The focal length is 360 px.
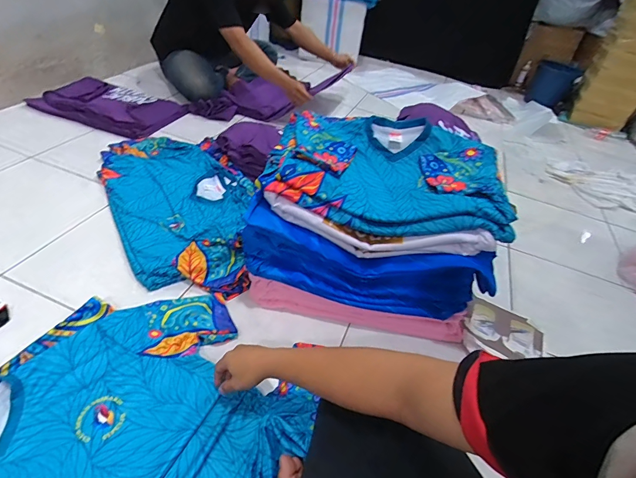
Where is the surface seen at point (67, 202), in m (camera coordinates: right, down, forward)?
(-0.760, -0.111, 1.085)

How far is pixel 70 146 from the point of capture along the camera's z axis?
1.305 m

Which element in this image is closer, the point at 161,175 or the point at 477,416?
the point at 477,416

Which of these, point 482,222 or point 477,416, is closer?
point 477,416

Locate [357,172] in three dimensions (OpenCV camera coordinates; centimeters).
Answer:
(9.1, -15.2, 82.1)

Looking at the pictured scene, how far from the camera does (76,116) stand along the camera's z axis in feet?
4.779

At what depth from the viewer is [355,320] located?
879 mm

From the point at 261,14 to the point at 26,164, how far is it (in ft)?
5.553

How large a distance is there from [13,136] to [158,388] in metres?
1.212

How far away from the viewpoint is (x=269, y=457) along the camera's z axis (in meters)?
0.602

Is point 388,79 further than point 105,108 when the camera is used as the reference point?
Yes

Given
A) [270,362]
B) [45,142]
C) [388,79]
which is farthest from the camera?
[388,79]

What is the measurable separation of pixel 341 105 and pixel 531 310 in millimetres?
1433

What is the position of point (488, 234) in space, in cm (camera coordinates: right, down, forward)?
(33.0, -1.0, 69.1)

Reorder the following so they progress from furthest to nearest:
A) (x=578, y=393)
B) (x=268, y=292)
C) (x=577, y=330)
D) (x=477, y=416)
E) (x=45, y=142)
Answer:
(x=45, y=142), (x=577, y=330), (x=268, y=292), (x=477, y=416), (x=578, y=393)

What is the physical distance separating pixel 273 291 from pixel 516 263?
832mm

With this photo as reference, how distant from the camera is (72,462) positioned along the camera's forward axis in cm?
58.6

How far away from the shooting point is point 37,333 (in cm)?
74.5

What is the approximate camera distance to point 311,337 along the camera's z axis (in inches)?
33.50

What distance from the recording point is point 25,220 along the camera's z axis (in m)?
1.008

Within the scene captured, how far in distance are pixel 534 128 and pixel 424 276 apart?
2.057 meters

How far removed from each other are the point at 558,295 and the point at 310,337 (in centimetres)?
84.8

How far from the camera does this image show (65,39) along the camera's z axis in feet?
5.478
